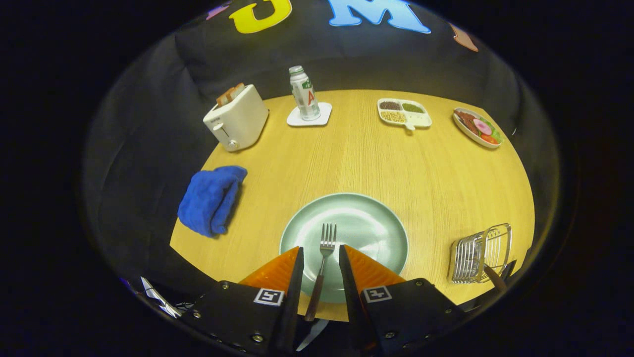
Question: What is the distance between the camera and the blue cloth near column 210, row 198, in inches? Answer in a sentence.
Answer: Looking through the camera, the blue cloth near column 210, row 198 is about 10.0 inches away.

Question: how far away is the point at column 399, row 160 from the blue cloth near column 210, row 198
In inches, please. Answer in a sentence.
Answer: The actual distance between the blue cloth near column 210, row 198 and the point at column 399, row 160 is close to 15.7 inches.

Question: As seen in the photo, which lies farther from the camera: the bottle near column 304, row 96 or the pale green plate near column 381, row 223? Answer in a sentence.
Answer: Of the bottle near column 304, row 96 and the pale green plate near column 381, row 223, the one with the larger depth is the bottle.

Question: The fork near column 322, row 267 and the white toaster near column 237, row 121: which is further from the camera? Answer in a sentence.
Answer: Depth comparison of the fork near column 322, row 267 and the white toaster near column 237, row 121: the farther is the white toaster.

Question: depth of the wooden table near column 436, row 168
In inches, please. Answer in a sentence.
Answer: The wooden table near column 436, row 168 sits 11.0 inches from the camera.

Question: Which of these is closer to the viewer: the divided dish near column 405, row 113 or the point at column 416, row 180? Answer in a sentence.
Answer: Out of the divided dish near column 405, row 113 and the point at column 416, row 180, closest to the camera is the point at column 416, row 180.

Question: How do the point at column 413, row 224 and the point at column 203, row 249 compare, which is closer to the camera? Answer in a sentence.
Answer: Between the point at column 413, row 224 and the point at column 203, row 249, the one closer to the camera is the point at column 413, row 224.

